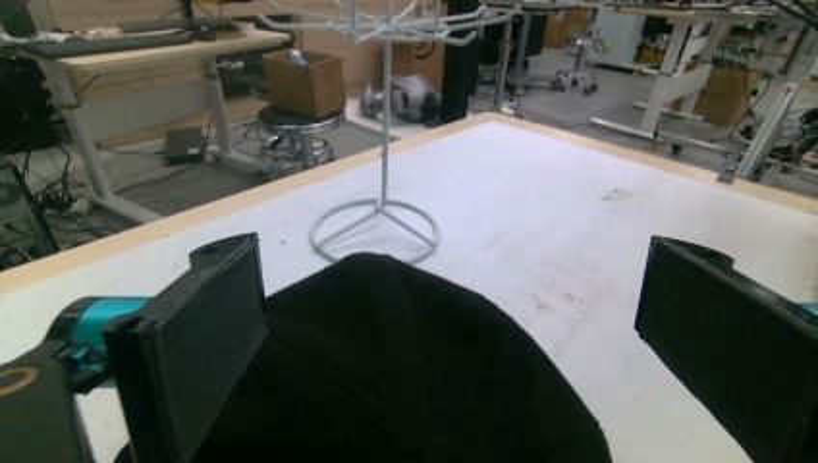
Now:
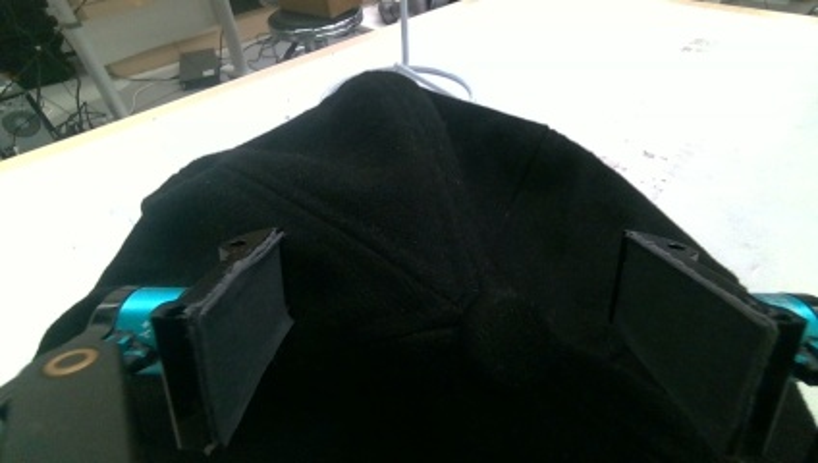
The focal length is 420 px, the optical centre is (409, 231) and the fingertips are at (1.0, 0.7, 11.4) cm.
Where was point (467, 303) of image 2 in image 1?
[421, 443]
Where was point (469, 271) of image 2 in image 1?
[422, 423]
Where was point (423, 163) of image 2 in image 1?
[397, 347]
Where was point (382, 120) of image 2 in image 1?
[371, 308]
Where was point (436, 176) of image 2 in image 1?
[405, 356]
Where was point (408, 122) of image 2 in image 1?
[387, 311]
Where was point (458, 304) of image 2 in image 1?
[415, 444]
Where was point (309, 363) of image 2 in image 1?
out of view
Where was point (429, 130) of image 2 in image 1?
[401, 317]
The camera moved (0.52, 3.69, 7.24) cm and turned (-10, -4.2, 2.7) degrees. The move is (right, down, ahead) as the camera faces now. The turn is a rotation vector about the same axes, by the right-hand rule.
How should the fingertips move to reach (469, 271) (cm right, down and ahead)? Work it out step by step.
In image 1: (422, 423)
Lens distortion: small
With the camera's turn undone = (422, 423) rotated by (10, 4.2, -2.7) degrees = (458, 339)
Disparity in y = 339 - 271 = 68 px
Pixels from centre = 339 - 231 = 108 px
Depth = (focal length · move down - pixels from centre · move ahead) / disparity = (420 · 3.69 - 108 · 7.24) / 68 = (1549.8 - 781.92) / 68 = 767.88 / 68 = 11.3 cm
Right of the camera = (x - centre x) · depth / focal length = (469 - 409) · 11.3 / 420 = 1.6 cm
Down from the camera = (y - centre y) · depth / focal length = (271 - 231) · 11.3 / 420 = 1.1 cm
From the fingertips = (right, down, depth) - fingertips = (1.6, 1.1, 11.3) - (1.0, 0.7, 11.4) = (0.6, 0.4, -0.1) cm
Between the fingers? yes
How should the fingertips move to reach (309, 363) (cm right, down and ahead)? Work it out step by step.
In image 1: out of view, so can't triangulate
Depth by eye ≈ 10.3 cm
Right of the camera = (x - centre x) · depth / focal length = (309 - 409) · 10.3 / 420 = -2.5 cm
Down from the camera = (y - centre y) · depth / focal length = (363 - 231) · 10.3 / 420 = 3.2 cm
From the fingertips = (right, down, depth) - fingertips = (-2.5, 3.2, 10.3) - (1.0, 0.7, 11.4) = (-3.5, 2.5, -1.1) cm
Between the fingers? no
